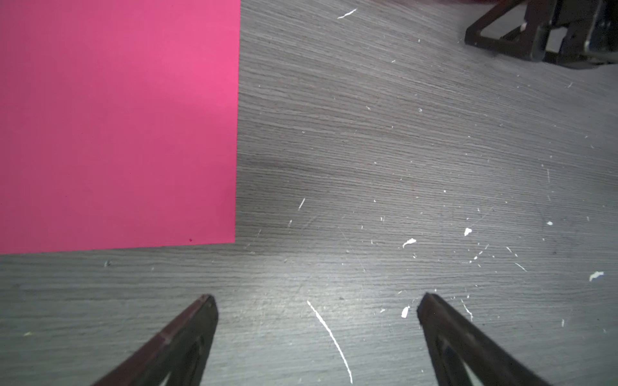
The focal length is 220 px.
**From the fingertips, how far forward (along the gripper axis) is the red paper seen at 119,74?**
approximately 10.2 cm

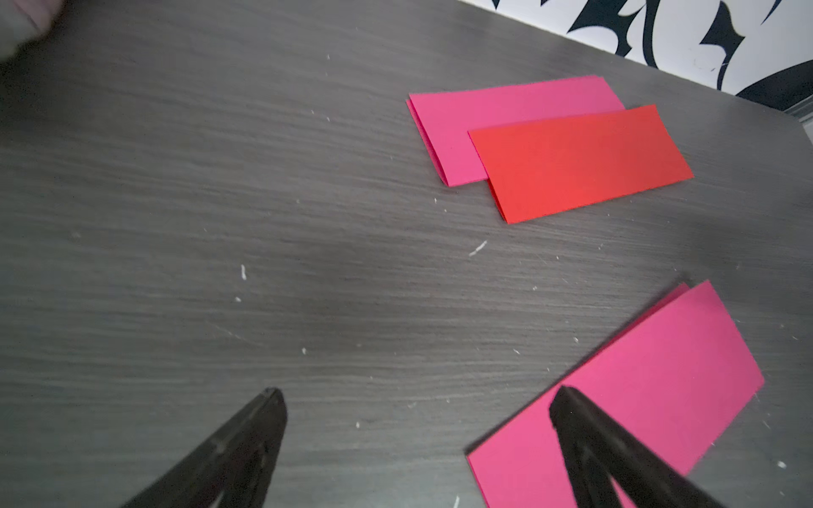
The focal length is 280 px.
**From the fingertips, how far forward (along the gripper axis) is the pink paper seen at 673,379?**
approximately 11.6 cm

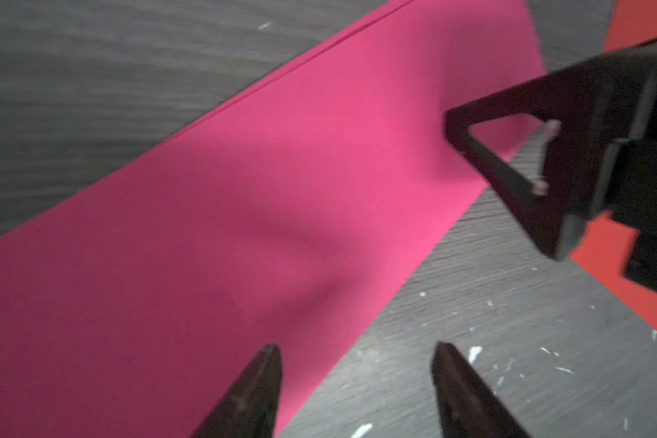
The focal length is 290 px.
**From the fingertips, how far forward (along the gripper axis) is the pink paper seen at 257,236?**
approximately 3.0 cm

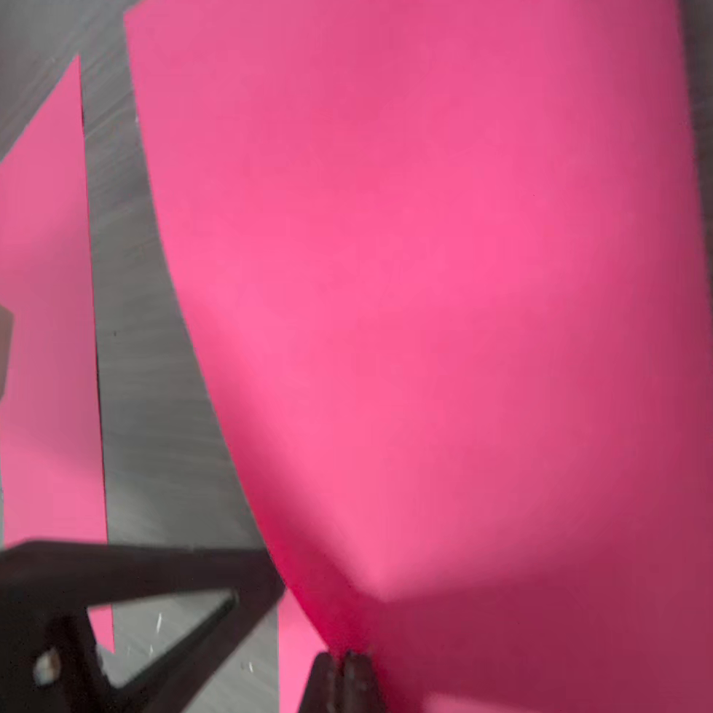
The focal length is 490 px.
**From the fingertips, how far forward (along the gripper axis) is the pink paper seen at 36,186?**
approximately 26.4 cm

